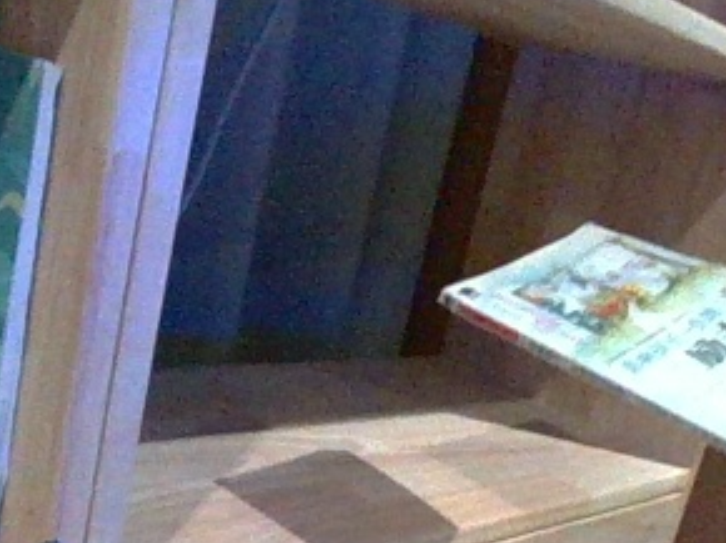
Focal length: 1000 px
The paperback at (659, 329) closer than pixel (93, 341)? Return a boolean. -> False
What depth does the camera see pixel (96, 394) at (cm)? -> Around 39.5 centimetres.
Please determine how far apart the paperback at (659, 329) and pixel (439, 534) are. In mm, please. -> Around 202 millimetres.
